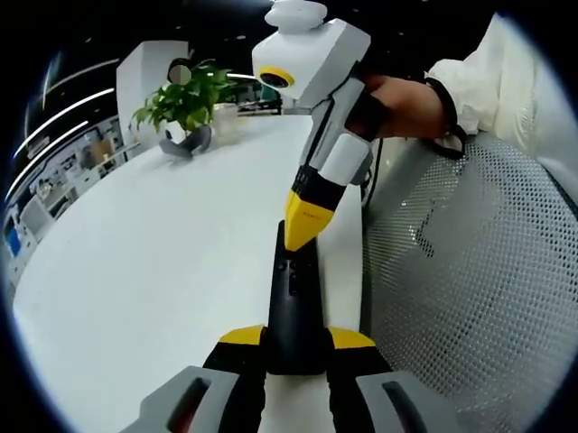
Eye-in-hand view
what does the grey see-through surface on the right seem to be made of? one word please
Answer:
mesh
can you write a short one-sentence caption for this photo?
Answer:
a hand-held gripper with yellow tips reaches toward a slim black object on a white table.
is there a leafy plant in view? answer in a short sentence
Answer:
yes, there's a green leafy plant toward the back.
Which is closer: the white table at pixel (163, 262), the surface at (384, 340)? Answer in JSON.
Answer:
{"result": "surface at (384, 340)"}
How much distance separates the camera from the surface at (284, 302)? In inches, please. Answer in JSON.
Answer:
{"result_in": 4.8}
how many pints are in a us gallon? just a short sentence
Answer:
there are 8 pints in a us gallon.
